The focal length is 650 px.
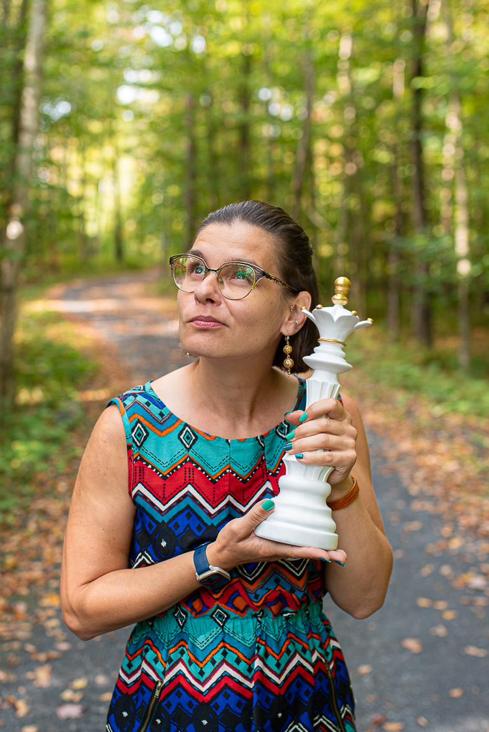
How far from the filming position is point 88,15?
2043 centimetres

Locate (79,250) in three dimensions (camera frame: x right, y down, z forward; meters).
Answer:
(-9.06, -6.28, 35.42)

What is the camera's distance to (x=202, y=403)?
1.65 metres

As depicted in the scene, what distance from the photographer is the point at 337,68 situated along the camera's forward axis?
16.8 metres

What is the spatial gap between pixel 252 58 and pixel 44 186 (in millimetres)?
12489

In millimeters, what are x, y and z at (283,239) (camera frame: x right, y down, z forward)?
(94, -315, 1662)

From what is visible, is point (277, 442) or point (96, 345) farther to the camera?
point (96, 345)

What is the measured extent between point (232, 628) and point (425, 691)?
3.36 m

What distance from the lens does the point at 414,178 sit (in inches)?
599

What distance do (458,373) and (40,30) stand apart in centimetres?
969

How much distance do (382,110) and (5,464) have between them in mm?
15063

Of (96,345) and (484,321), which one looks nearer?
(96,345)

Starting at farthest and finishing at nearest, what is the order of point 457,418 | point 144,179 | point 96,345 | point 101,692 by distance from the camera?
point 144,179 → point 96,345 → point 457,418 → point 101,692

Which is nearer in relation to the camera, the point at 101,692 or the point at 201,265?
the point at 201,265

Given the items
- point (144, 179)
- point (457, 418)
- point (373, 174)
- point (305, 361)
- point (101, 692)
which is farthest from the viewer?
point (144, 179)

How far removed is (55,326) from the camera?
17.5 meters

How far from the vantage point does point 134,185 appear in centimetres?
3608

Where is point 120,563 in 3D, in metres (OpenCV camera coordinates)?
(-0.31, 0.50, 1.59)

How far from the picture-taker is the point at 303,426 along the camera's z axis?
1.38m

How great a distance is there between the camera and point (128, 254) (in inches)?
1682

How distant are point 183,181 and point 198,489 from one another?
71.0ft

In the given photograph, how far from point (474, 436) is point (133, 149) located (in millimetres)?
21158

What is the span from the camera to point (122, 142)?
37914 millimetres
